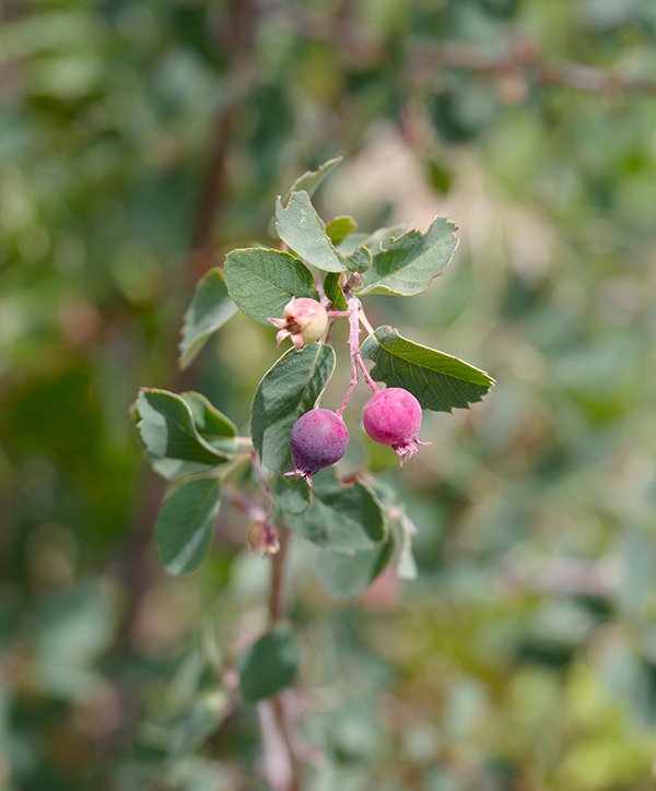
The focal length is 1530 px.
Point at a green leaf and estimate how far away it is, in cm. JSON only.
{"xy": [424, 372], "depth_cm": 23.1}
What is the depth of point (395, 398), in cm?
22.3
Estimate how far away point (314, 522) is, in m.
0.25
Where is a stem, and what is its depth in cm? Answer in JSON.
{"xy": [354, 349], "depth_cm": 22.3}
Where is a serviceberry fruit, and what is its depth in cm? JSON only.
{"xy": [317, 441], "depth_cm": 22.2}
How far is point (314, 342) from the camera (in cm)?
22.9
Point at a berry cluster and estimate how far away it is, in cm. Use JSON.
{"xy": [328, 424], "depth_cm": 22.2}
